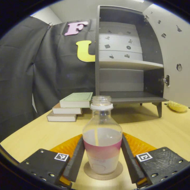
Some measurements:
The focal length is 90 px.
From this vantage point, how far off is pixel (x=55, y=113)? 445 mm
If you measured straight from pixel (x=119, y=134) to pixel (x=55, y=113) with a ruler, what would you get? 438 mm
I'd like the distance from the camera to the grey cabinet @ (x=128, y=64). 393 mm
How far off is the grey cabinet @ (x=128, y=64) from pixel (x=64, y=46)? 805 mm
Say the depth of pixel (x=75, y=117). 444 mm
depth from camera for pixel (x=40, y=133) 297 mm
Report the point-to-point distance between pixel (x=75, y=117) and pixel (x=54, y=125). 129 mm
